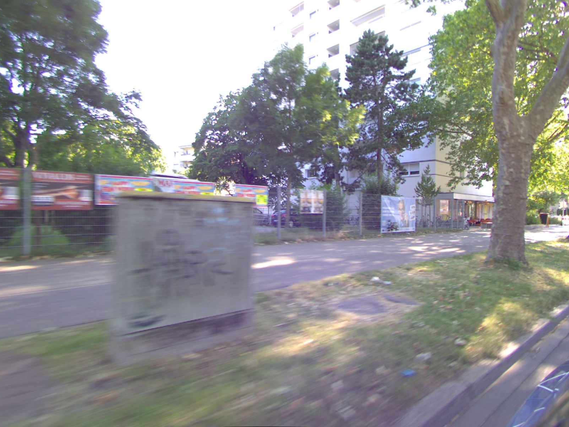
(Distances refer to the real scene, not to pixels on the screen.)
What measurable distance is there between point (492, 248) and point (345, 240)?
583 cm

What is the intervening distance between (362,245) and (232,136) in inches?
360

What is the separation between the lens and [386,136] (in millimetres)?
32477

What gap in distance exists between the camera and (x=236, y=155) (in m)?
36.3

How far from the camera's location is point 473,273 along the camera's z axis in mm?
7248

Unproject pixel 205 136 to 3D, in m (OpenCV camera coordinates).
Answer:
(-7.82, -7.31, 34.23)

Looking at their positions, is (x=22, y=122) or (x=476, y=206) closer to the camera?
(x=22, y=122)

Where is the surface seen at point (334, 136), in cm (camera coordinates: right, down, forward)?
(232, -348, 1670)

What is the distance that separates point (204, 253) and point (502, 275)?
658cm

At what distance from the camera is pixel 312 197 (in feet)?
44.7

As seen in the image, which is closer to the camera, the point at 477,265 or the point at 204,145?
the point at 477,265

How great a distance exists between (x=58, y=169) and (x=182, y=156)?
68.0 metres

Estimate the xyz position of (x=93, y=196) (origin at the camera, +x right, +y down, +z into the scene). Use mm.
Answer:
(-4879, -404, 8779)

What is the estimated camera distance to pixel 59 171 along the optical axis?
7.78 metres

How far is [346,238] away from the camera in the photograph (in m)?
14.3

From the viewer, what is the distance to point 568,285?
7019 mm

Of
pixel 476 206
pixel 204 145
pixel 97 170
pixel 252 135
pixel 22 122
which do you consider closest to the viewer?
pixel 97 170

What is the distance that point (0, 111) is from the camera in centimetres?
840

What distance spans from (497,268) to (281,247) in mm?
5371

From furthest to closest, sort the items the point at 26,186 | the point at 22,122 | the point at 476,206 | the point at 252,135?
the point at 476,206
the point at 252,135
the point at 22,122
the point at 26,186

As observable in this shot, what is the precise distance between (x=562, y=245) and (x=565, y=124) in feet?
77.9

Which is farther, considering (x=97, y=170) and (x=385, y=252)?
(x=385, y=252)

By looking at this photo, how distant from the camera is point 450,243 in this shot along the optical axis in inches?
533
